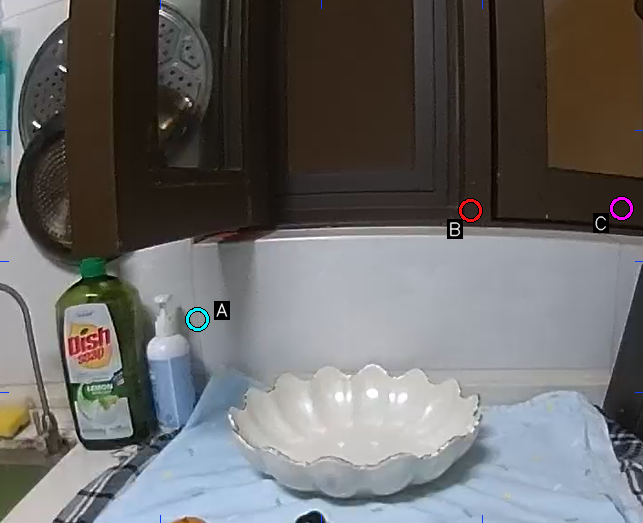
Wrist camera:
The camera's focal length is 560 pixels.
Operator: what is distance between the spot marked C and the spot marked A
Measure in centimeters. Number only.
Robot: 65.0
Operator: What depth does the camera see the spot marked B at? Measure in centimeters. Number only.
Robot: 80.3
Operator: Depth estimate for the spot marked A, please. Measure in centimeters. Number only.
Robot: 78.7
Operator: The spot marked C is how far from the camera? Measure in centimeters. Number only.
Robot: 77.8
